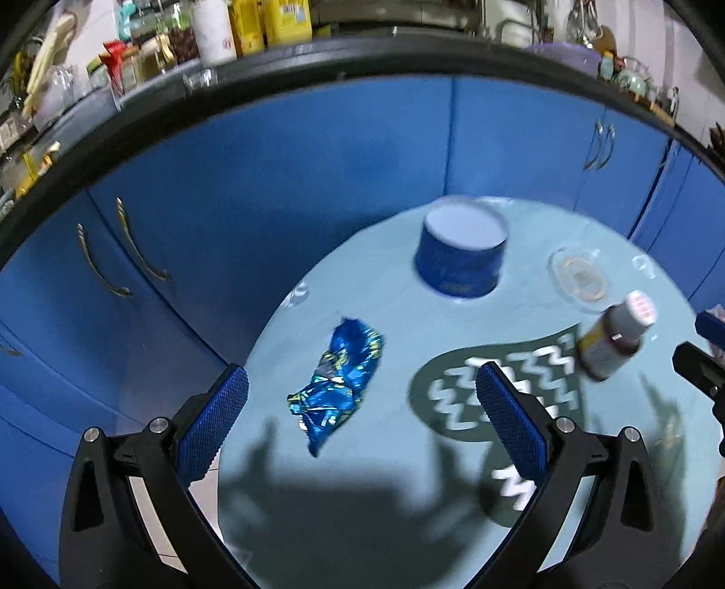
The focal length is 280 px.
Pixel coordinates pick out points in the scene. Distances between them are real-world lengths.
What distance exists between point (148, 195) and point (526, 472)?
1.005 ft

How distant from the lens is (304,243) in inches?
11.79

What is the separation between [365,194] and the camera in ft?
0.92

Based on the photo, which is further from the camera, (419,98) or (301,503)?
(419,98)

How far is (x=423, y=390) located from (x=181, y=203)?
0.25m

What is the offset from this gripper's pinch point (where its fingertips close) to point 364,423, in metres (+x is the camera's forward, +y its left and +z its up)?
(0.034, -0.002, -0.050)

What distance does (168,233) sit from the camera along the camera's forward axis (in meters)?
0.22

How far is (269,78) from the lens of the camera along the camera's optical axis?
6.35 inches

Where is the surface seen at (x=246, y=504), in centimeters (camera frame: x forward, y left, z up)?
(12.9, 7.4, -13.7)

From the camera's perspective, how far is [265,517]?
0.12m

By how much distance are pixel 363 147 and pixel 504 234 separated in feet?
0.49

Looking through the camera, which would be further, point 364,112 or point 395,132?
point 395,132

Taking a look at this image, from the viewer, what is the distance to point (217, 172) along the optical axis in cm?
20.4

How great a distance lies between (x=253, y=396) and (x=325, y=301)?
96mm

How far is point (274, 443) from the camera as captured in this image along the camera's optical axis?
0.16 m

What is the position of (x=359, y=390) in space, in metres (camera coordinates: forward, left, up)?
(0.165, 0.001, -0.061)

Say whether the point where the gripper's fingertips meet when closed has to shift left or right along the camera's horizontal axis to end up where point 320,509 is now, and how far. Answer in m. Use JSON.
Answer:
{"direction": "left", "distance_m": 0.025}

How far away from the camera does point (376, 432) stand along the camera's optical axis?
0.16 metres

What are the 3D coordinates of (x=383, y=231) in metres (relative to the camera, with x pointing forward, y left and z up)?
(0.283, -0.022, 0.061)

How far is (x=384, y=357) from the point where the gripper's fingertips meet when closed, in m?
0.07

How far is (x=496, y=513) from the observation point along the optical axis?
11.4cm

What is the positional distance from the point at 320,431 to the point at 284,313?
112 millimetres

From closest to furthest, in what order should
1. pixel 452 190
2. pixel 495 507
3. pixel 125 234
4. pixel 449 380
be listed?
pixel 495 507 < pixel 449 380 < pixel 125 234 < pixel 452 190

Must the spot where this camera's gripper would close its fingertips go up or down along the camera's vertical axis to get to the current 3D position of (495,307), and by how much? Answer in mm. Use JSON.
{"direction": "up", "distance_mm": 22}

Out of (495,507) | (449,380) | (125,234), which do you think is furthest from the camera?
(125,234)

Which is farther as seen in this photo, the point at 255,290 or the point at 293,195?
the point at 255,290

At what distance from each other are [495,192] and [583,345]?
0.823ft
